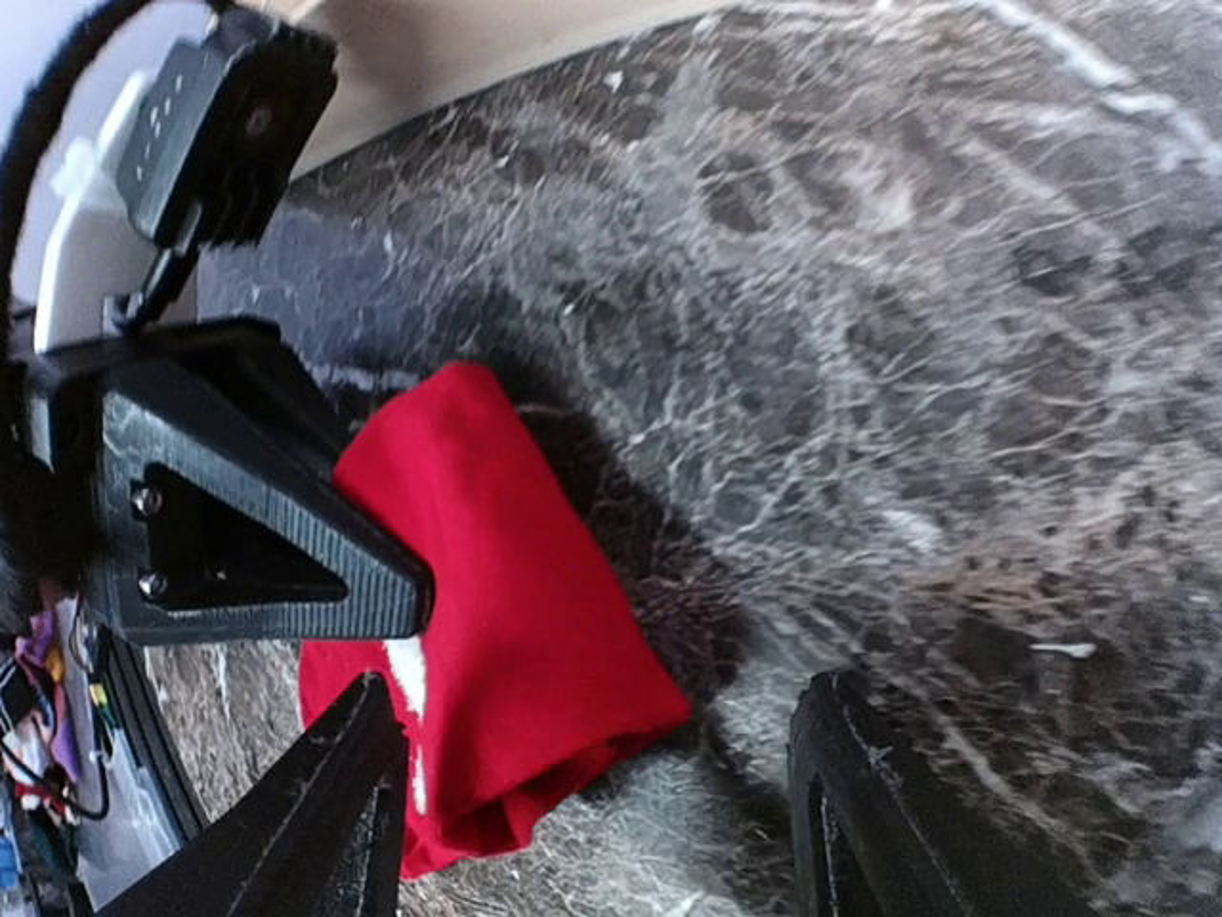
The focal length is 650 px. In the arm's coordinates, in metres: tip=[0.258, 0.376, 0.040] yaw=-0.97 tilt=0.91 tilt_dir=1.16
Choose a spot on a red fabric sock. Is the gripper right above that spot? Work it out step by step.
Red fabric sock: at (545, 682)
Spot straight below the gripper: (706, 656)
Gap right in the picture ≈ -0.018 m
Gap up in the picture ≈ -0.003 m
Picture right, in the arm's axes = (cos(yaw), sin(yaw)) = (cos(-0.97), sin(-0.97)) = (0.565, -0.825)
Picture up, in the arm's axes = (-sin(yaw), cos(yaw)) = (0.825, 0.565)
Move = gap right × picture right + gap up × picture up = -0.018 × (0.565, -0.825) + (-0.003) × (0.825, 0.565) = (-0.013, 0.013) m
Target = tip + move = (0.258, 0.376) + (-0.013, 0.013) = (0.245, 0.389) m
Length of the move = √((-0.013)² + 0.013²) = 0.018 m
Lined up (within 0.02 m)? 0.018 < 0.02, so yes
